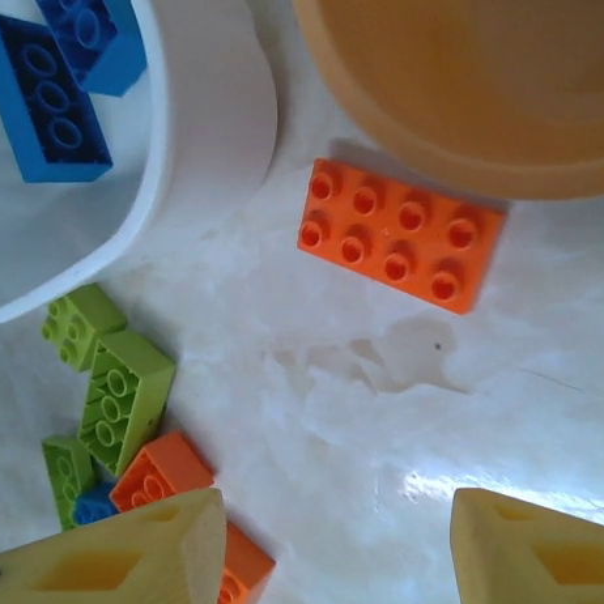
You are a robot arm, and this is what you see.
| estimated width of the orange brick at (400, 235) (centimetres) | 3 |
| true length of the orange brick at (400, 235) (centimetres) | 6 |
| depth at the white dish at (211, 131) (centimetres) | 14 |
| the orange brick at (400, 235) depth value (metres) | 0.16 |
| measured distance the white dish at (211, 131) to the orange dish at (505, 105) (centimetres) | 8 |
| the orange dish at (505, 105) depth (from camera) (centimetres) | 14 |
